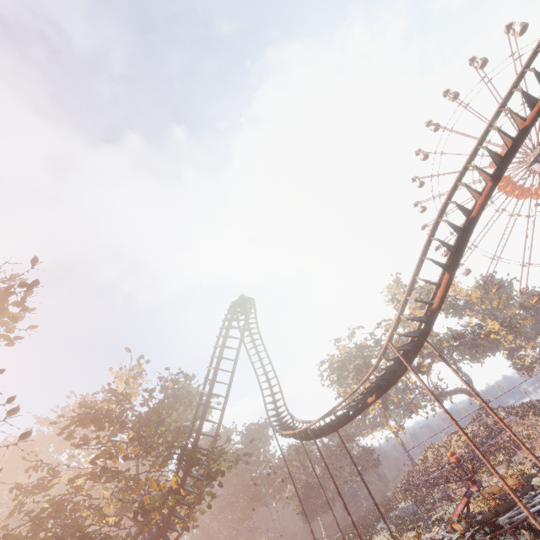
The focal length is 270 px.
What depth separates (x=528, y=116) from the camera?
1291 centimetres

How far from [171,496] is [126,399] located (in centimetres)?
741

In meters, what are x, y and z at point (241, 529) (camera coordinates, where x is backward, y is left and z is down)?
(-72.44, 7.58, 69.61)

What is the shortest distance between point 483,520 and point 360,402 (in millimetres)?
10675

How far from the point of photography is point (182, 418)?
2281cm

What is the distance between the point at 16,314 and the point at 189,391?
16.2 meters

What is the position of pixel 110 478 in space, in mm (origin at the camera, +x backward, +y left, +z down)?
(-19609, 11551, 15167)

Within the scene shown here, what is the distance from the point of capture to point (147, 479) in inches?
696

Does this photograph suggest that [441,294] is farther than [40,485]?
No

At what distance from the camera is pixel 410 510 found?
126 feet

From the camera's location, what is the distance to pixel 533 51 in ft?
38.4

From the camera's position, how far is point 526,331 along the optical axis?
66.2 m

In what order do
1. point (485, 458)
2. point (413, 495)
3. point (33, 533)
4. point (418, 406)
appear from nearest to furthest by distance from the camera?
point (485, 458) < point (33, 533) < point (413, 495) < point (418, 406)

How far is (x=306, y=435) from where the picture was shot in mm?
20719

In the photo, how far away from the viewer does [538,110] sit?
1167 cm

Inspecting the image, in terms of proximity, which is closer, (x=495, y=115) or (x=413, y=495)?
(x=495, y=115)

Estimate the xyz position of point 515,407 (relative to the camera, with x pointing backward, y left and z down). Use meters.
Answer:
(-43.09, -39.12, 21.88)

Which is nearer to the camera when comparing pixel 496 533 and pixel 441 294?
pixel 441 294

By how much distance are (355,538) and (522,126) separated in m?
47.9

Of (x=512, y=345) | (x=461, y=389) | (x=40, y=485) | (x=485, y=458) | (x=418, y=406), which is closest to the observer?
(x=485, y=458)

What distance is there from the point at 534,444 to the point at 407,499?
66.6ft

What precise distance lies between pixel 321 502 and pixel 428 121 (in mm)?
79983

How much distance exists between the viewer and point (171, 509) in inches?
726
